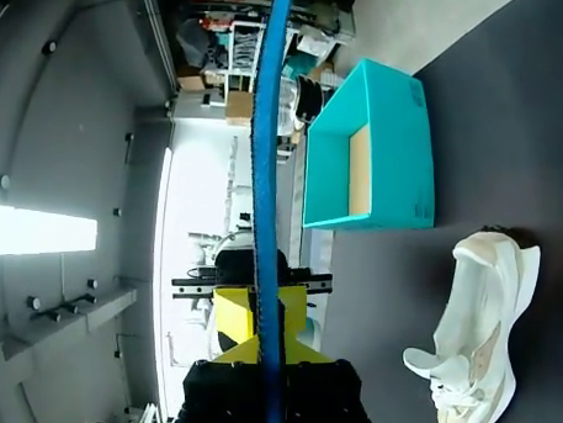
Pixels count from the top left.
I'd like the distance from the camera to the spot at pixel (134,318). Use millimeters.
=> 4197
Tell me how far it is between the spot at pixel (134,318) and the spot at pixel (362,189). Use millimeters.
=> 5158
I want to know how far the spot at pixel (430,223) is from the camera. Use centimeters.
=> 39.4
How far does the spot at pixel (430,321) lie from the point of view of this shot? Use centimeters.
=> 36.2
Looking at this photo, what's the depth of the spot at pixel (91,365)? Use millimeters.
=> 2848
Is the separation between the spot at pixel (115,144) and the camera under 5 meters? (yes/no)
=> yes
